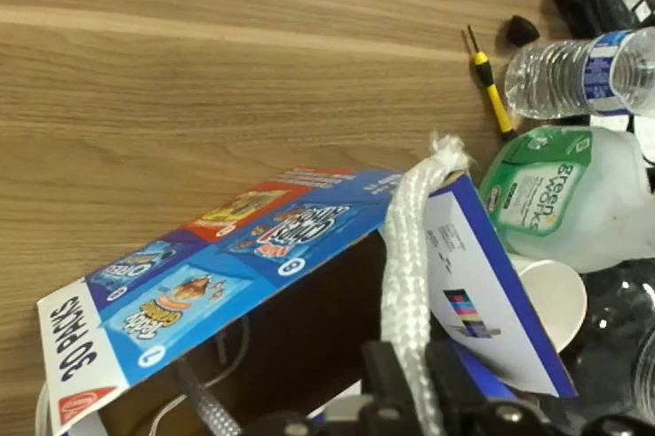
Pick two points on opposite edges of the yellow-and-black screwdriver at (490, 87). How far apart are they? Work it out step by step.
Real size ~ 10.3 cm
Opposite edges: (466, 29), (512, 139)
Size in pixels = sqrt((512 - 466)**2 + (139 - 29)**2) = 119 px
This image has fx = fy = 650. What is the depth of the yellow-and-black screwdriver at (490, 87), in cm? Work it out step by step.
Depth = focal length * real size / size in pixels = 650 * 10.3 / 119 = 56.3 cm
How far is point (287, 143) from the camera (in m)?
0.524
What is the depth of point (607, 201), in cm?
46.8
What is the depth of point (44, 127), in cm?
46.1
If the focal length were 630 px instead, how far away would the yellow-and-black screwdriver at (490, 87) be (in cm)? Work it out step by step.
Depth = focal length * real size / size in pixels = 630 * 10.3 / 119 = 54.5 cm
